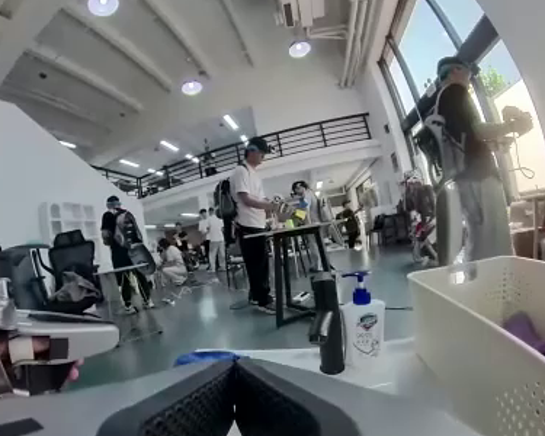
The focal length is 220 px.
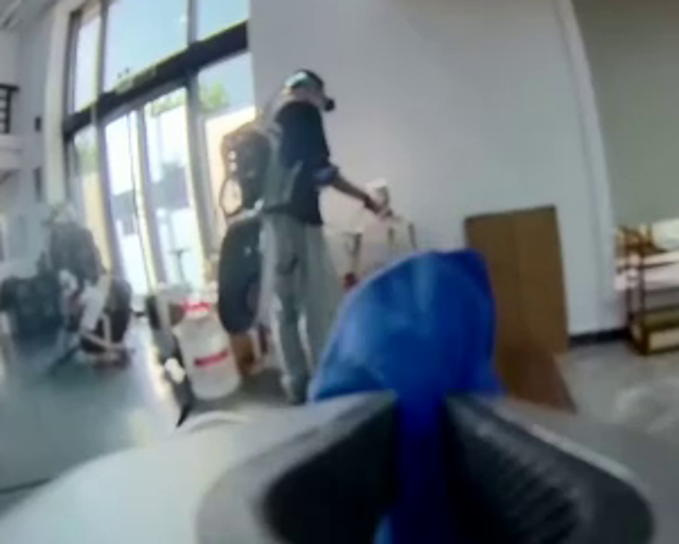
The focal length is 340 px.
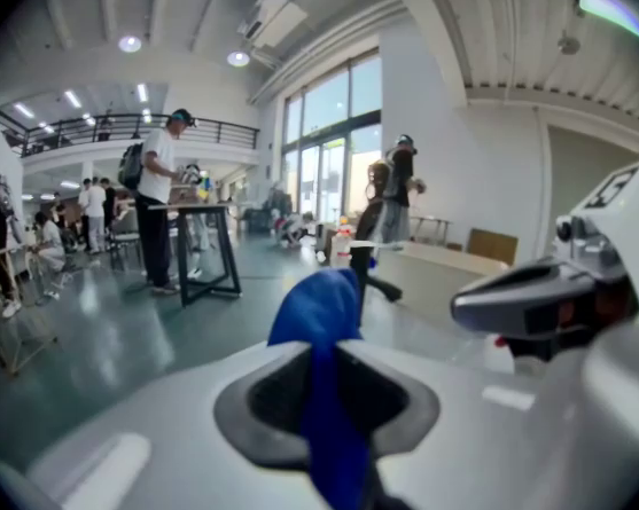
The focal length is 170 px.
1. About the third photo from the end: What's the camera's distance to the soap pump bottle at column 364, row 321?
0.33 meters.
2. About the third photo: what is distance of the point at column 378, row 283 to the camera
0.28 meters.
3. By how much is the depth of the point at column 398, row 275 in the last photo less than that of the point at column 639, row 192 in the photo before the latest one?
1.18 meters.
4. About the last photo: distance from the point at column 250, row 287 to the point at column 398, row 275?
1.43 meters.
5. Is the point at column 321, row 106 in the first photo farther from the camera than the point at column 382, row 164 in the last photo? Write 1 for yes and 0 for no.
1
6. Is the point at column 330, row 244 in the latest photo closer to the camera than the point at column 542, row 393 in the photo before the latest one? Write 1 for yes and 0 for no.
0
